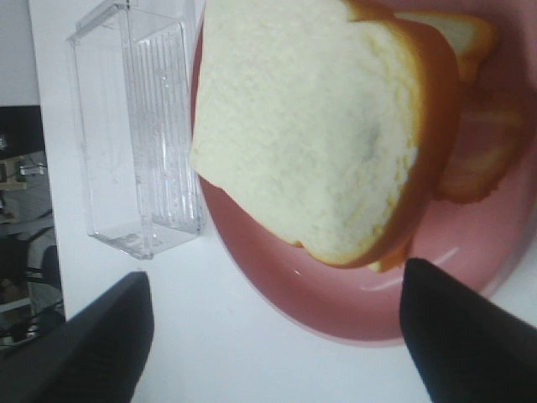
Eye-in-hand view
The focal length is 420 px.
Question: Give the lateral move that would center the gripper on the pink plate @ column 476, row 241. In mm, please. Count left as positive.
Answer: -83

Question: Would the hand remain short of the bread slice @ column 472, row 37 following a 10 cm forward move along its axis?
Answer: no

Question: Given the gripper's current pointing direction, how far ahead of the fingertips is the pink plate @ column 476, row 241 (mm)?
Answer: 45

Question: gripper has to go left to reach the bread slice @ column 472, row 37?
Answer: no

